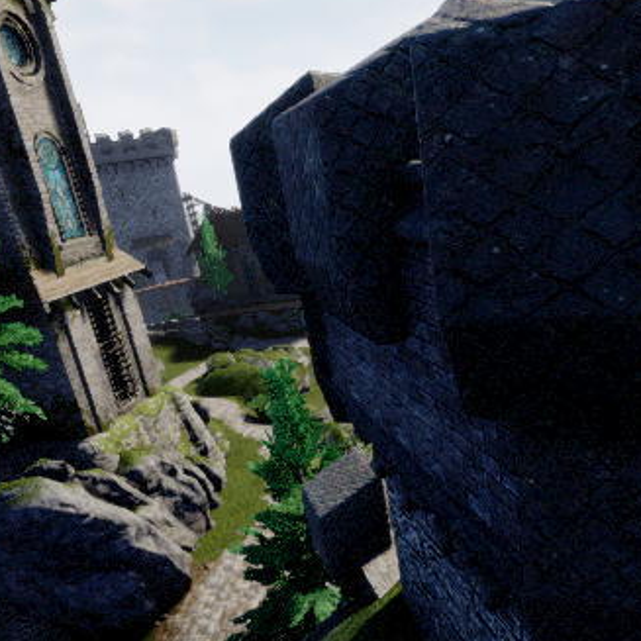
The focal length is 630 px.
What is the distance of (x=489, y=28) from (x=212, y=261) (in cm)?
6438

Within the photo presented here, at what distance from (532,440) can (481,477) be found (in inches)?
40.0

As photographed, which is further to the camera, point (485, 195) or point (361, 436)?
point (361, 436)

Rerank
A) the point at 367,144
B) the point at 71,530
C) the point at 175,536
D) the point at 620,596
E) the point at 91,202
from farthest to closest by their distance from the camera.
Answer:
1. the point at 91,202
2. the point at 175,536
3. the point at 71,530
4. the point at 367,144
5. the point at 620,596

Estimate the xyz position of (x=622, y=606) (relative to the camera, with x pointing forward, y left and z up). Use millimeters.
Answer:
(3228, -1718, -1626)

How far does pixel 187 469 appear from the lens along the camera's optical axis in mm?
28934

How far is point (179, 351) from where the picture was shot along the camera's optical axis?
59.1 metres

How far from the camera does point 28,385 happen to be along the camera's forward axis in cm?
2580

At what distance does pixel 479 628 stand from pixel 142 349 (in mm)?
25596

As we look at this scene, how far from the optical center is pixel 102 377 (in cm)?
2714

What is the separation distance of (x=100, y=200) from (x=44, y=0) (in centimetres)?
720

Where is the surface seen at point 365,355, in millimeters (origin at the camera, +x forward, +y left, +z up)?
(6372, -474, -385)

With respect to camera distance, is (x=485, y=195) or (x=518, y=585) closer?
(x=485, y=195)

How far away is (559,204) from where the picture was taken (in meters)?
2.55

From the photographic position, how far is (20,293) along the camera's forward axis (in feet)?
80.0

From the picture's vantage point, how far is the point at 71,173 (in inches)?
1070

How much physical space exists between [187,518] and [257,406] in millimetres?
14700

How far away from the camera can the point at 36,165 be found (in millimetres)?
24699

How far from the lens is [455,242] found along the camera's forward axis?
281 cm

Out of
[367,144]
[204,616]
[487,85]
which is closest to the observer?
[487,85]

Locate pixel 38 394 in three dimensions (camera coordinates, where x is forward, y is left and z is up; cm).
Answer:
(2580, 1100, -311)

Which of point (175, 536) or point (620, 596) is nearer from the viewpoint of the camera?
point (620, 596)

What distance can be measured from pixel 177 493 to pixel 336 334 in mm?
20936
